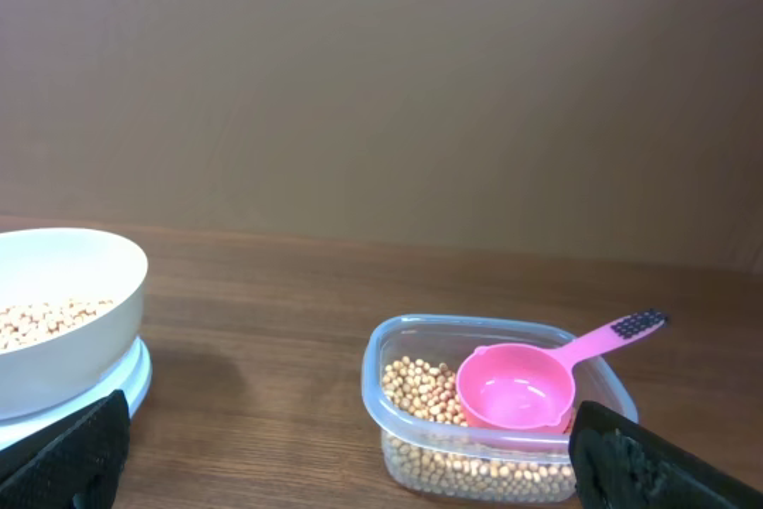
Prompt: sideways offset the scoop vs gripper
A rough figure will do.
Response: Right 12 centimeters

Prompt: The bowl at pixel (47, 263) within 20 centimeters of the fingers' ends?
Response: No

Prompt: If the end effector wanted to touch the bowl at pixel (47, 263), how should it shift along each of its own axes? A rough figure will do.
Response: Left 25 centimeters, down 9 centimeters, forward 26 centimeters

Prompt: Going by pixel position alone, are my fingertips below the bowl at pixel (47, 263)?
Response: Yes

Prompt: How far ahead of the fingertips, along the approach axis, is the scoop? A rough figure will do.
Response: 19 centimeters

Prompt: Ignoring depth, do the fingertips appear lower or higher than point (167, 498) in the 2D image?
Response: Higher

